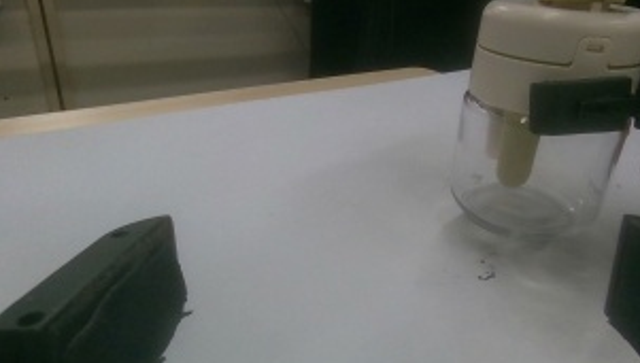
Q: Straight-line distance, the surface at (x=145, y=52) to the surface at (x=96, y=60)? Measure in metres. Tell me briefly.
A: Somewhere around 0.15 m.
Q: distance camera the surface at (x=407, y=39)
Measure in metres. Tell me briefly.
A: Looks like 1.24 m.
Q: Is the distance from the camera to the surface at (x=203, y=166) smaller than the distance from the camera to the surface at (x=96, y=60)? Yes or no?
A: Yes
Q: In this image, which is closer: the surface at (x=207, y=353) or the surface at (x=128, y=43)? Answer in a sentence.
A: The surface at (x=207, y=353) is the nearer one.
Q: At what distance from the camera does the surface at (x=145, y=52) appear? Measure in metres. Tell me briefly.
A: About 1.48 m.
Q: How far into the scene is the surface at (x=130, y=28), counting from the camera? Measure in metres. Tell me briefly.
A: 1.42 m.
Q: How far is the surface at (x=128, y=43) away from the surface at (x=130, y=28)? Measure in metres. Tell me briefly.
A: Looks like 0.04 m.
